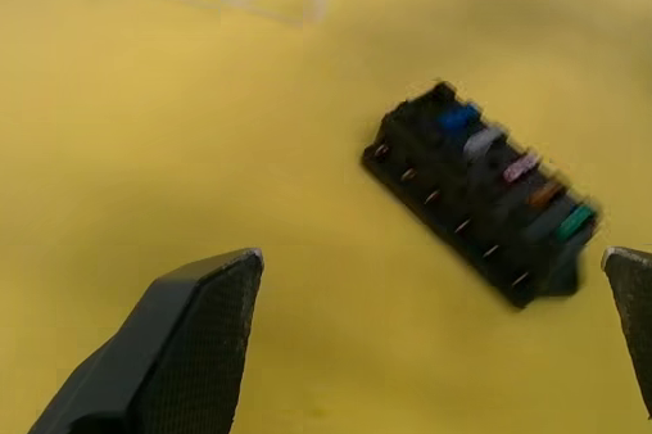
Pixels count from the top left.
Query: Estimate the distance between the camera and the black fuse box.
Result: 20.1 centimetres
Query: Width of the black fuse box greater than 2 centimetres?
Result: yes
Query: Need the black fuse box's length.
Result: 10.7 centimetres
